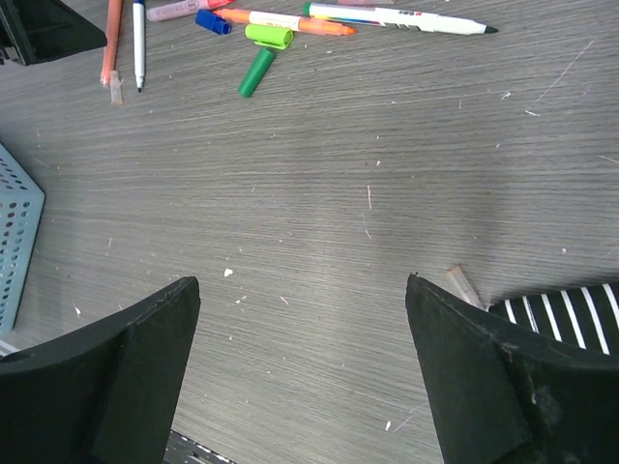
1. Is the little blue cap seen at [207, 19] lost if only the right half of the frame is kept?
yes
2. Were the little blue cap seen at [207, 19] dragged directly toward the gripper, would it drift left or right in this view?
right
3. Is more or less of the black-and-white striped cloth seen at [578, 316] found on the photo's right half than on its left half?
more
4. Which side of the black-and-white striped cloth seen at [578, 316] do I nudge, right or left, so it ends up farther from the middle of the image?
left
